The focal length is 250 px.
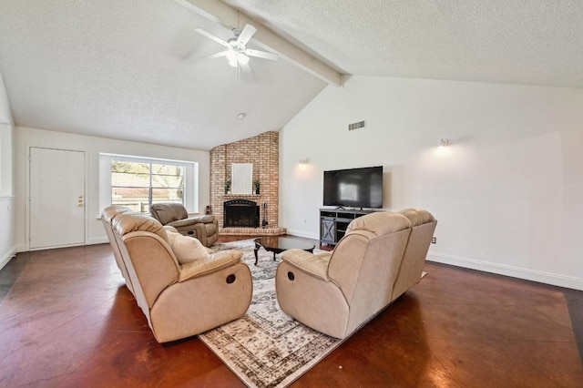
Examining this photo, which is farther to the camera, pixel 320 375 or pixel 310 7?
pixel 310 7

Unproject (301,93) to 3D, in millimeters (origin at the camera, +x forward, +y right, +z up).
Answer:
(5848, 225, 2368)

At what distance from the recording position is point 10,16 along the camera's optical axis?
108 inches

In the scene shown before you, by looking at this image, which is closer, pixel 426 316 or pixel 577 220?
pixel 426 316

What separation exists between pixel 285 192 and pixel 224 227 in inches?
77.8

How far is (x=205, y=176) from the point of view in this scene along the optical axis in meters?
7.28

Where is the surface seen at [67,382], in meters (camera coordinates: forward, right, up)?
(1.51, -1.36, -1.15)

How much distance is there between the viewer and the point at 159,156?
21.1 ft

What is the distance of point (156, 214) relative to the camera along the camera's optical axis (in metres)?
4.77

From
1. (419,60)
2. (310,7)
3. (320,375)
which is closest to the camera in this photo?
(320,375)

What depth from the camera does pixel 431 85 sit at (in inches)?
168

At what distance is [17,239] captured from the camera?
182 inches

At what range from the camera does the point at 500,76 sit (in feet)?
10.6

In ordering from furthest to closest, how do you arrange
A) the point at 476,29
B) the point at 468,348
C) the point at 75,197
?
the point at 75,197, the point at 476,29, the point at 468,348

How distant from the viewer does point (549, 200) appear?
3219 millimetres

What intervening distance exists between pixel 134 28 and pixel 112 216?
8.29 ft

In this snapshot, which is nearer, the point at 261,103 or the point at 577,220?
the point at 577,220

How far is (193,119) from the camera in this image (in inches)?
215

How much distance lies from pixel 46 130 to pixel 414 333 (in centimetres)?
695

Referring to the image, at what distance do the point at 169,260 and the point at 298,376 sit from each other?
114cm

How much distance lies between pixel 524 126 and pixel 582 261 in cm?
183

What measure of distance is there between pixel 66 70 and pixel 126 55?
0.92m

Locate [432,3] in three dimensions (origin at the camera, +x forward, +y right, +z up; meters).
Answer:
(2.10, 1.19, 1.61)
